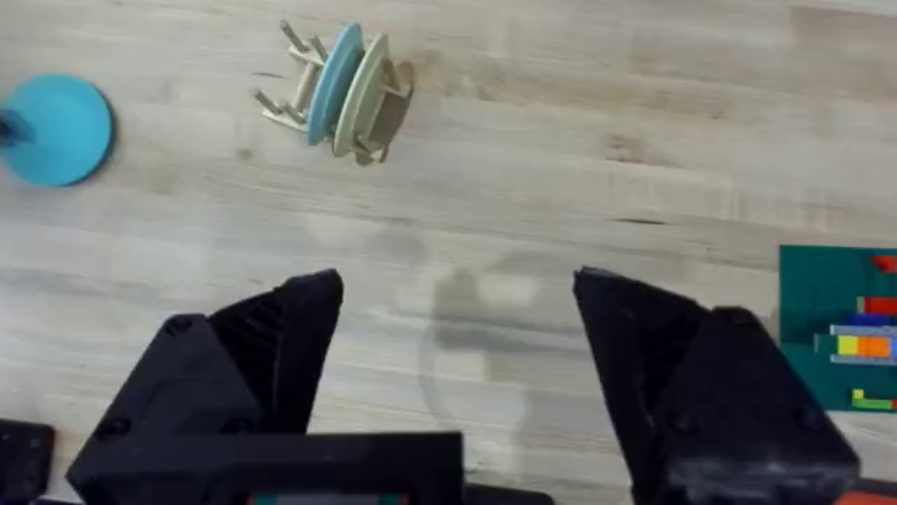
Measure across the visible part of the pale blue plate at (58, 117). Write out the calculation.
True size ≈ 11.5 cm
Opposite edges: (56, 75), (56, 185)
Size in pixels = 185 - 75 = 110 px
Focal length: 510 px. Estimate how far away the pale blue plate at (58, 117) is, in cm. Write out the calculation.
Distance from the camera = focal length × true size / size in pixels = 510 × 11.5 / 110 = 53.3 cm
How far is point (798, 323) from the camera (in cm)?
50.3
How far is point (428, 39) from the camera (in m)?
0.53
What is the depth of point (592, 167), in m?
0.52
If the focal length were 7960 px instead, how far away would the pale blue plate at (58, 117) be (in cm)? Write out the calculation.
Distance from the camera = focal length × true size / size in pixels = 7960 × 11.5 / 110 = 832.2 cm
